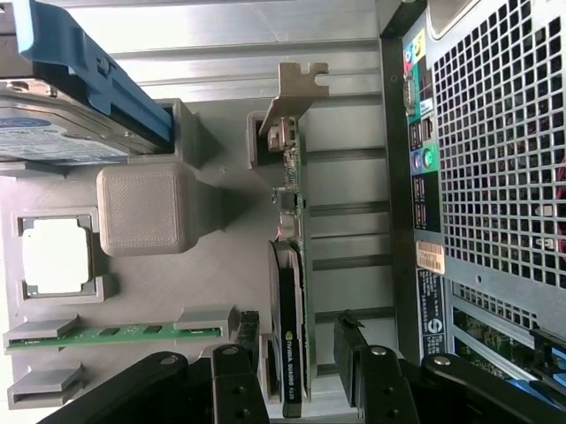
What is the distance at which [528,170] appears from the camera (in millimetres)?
131

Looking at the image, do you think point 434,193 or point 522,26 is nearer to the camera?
point 522,26

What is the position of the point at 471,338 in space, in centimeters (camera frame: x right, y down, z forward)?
(11.6, 7.5, 21.2)

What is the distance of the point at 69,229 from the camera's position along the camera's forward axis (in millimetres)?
230

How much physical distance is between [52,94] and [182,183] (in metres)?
0.048

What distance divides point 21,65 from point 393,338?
260mm

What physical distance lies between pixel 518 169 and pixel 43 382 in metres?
0.299

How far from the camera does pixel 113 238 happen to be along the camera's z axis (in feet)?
0.356

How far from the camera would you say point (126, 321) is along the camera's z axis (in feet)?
0.815

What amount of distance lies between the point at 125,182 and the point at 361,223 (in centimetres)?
18.5

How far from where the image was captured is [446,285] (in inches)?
9.40

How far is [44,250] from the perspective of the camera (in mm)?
228

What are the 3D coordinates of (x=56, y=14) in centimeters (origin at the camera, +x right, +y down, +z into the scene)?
(-6.2, -5.5, 9.4)

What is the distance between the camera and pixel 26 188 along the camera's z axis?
0.241 m

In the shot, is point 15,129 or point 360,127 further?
point 360,127

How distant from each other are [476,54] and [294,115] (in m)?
0.088

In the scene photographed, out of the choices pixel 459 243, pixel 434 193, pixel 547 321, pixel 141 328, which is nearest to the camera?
pixel 547 321

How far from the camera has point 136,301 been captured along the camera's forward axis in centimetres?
24.8

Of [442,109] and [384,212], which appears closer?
[442,109]

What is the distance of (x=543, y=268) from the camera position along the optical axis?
0.415 ft

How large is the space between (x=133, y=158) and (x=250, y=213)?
86 mm

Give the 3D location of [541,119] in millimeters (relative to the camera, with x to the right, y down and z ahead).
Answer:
(93, -35, 123)

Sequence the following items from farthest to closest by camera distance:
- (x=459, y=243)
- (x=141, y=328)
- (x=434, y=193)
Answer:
(x=141, y=328) → (x=434, y=193) → (x=459, y=243)
